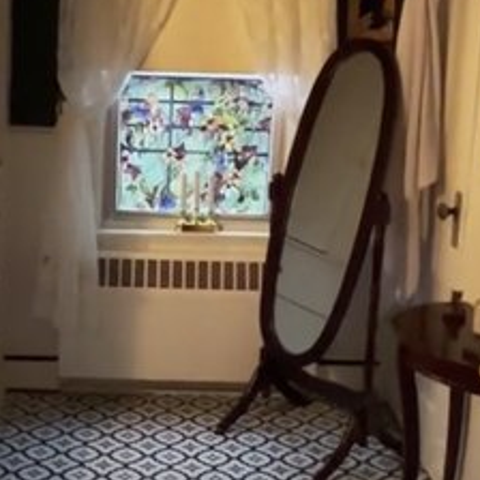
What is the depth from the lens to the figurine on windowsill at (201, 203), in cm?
383.6
